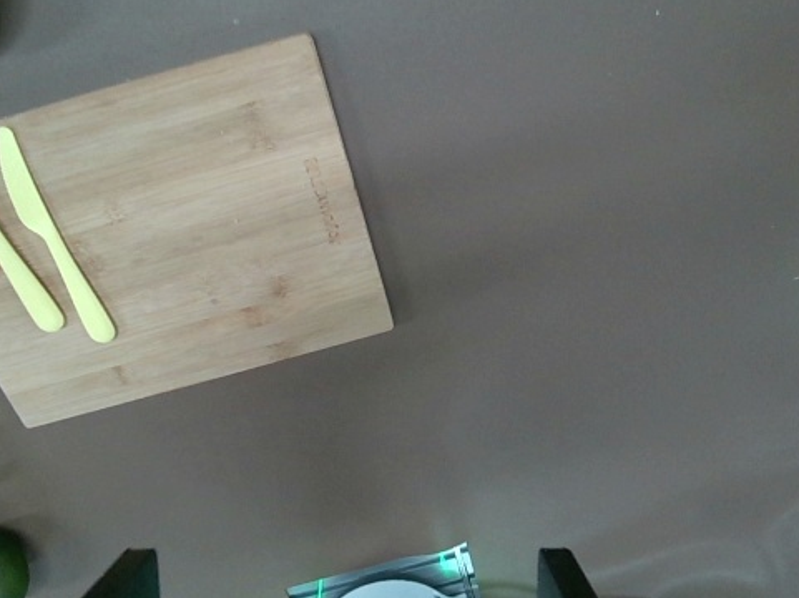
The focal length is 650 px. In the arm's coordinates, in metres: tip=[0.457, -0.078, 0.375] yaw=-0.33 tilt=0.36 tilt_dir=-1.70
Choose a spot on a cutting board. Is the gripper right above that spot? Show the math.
Cutting board: pixel (198, 191)
Spot straight below the gripper: (338, 196)
Error right in the picture ≈ -0.104 m
Error up in the picture ≈ 0.009 m
Picture right, in the arm's axes = (cos(yaw), sin(yaw)) = (cos(-0.33), sin(-0.33)) = (0.946, -0.324)
Picture up, in the arm's axes = (-sin(yaw), cos(yaw)) = (0.324, 0.946)
Move = error right * picture right + error up * picture up = -0.104 * (0.946, -0.324) + 0.009 * (0.324, 0.946) = (-0.095, 0.042) m
New position = tip + move = (0.457, -0.078) + (-0.095, 0.042) = (0.362, -0.036) m
Distance to move = sqrt((-0.095)^2 + 0.042^2) = 0.104 m
Lined up (within 0.02 m)? 0.104 >= 0.02, so no
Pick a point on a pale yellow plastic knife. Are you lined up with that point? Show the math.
Pale yellow plastic knife: pixel (22, 186)
Spot straight below the gripper: (338, 196)
Error right in the picture ≈ -0.229 m
Error up in the picture ≈ 0.019 m
Picture right, in the arm's axes = (cos(yaw), sin(yaw)) = (cos(-0.33), sin(-0.33)) = (0.946, -0.324)
Picture up, in the arm's axes = (-sin(yaw), cos(yaw)) = (0.324, 0.946)
Move = error right * picture right + error up * picture up = -0.229 * (0.946, -0.324) + 0.019 * (0.324, 0.946) = (-0.210, 0.092) m
New position = tip + move = (0.457, -0.078) + (-0.210, 0.092) = (0.247, 0.014) m
Distance to move = sqrt((-0.210)^2 + 0.092^2) = 0.229 m
Lined up (within 0.02 m)? 0.229 >= 0.02, so no
